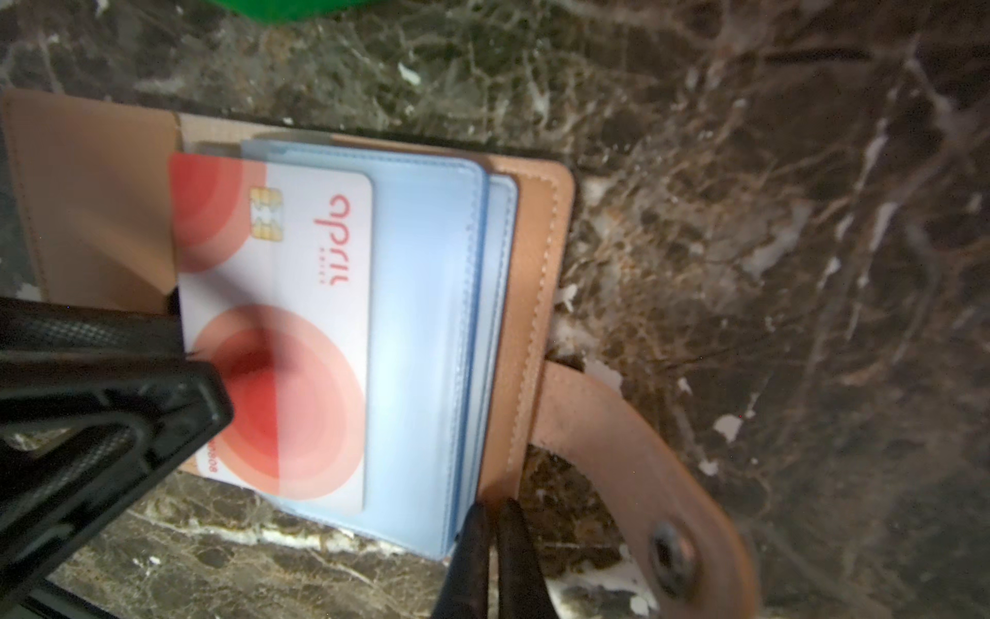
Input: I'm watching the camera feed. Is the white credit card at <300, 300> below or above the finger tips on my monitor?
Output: The white credit card at <300, 300> appears above the finger tips in the picture.
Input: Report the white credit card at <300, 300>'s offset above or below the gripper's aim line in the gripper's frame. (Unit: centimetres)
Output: The gripper should go 5.5 centimetres up.
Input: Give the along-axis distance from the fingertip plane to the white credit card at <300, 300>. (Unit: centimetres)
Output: 1.3 centimetres forward.
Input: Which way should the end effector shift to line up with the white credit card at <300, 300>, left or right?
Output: The white credit card at <300, 300>? left.
